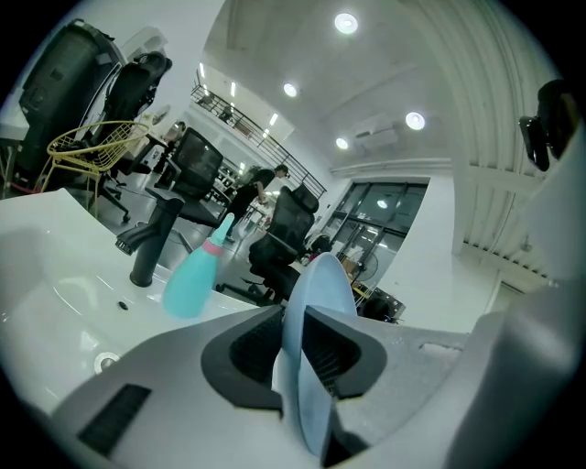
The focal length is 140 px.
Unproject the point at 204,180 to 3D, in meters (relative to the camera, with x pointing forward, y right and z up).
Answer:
(1.112, -0.798, 0.516)

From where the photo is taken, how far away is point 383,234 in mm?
3584

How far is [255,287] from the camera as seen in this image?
4.131 feet

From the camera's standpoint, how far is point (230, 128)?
4.13 metres

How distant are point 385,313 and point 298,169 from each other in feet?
18.75

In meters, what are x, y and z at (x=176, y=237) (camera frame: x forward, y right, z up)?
(1.169, -1.158, -0.009)

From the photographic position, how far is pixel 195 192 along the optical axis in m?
1.11

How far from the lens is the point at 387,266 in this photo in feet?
10.13

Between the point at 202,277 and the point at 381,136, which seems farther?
the point at 381,136

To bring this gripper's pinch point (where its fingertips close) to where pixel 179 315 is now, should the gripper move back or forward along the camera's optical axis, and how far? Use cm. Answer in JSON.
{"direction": "forward", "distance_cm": 7.7}

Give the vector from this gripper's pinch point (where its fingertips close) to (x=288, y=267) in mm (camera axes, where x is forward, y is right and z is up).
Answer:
(1122, -29, -220)

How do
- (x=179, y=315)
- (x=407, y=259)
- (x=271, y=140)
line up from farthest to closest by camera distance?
(x=271, y=140)
(x=407, y=259)
(x=179, y=315)

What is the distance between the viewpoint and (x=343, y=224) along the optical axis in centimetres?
488.1

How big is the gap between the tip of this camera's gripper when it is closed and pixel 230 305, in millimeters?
276

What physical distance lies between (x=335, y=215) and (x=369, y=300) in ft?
12.76

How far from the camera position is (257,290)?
122.5cm

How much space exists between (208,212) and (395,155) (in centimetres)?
564.7

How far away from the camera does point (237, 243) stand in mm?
2416

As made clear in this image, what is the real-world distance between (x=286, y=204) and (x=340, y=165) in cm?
611.2

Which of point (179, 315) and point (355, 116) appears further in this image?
point (355, 116)

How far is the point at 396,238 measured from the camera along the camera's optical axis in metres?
3.23

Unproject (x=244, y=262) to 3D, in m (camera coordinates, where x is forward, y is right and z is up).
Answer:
(1.893, -0.654, -0.364)

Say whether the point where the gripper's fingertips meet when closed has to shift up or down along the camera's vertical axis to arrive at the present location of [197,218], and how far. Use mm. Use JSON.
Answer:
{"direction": "up", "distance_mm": 181}

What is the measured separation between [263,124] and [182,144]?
5528mm

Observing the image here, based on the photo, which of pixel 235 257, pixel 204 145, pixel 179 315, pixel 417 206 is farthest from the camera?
pixel 417 206

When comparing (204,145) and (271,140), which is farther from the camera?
(271,140)

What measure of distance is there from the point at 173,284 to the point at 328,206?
19.264 ft
